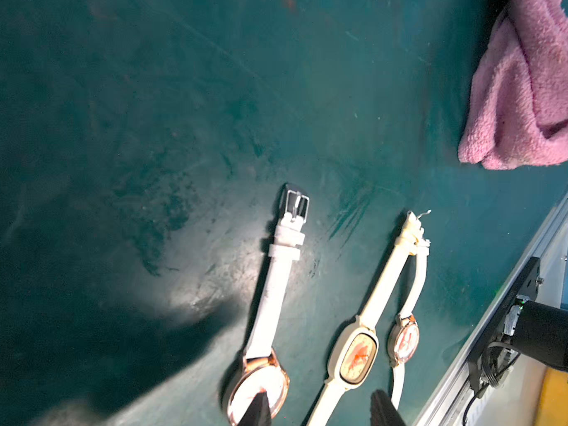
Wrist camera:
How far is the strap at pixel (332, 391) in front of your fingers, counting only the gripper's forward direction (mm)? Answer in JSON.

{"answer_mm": 44}

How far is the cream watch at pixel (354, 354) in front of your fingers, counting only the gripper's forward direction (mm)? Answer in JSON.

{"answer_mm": 54}

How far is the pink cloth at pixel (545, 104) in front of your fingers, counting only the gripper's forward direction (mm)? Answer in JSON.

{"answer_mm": 136}

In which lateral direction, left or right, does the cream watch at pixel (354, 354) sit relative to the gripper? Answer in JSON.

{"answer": "right"}

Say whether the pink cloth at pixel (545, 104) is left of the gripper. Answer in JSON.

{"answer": false}

